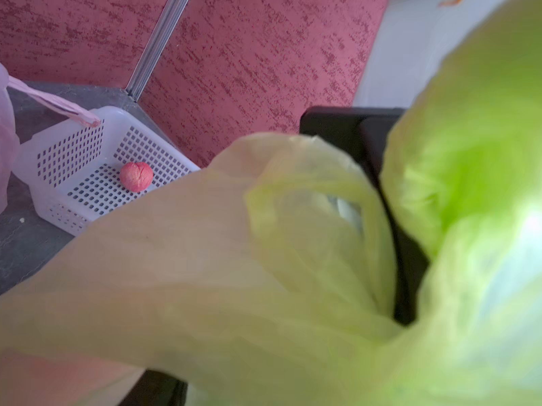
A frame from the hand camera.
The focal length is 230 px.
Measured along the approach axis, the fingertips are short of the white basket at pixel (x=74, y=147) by 12.6 inches.
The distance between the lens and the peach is 18.2 inches.
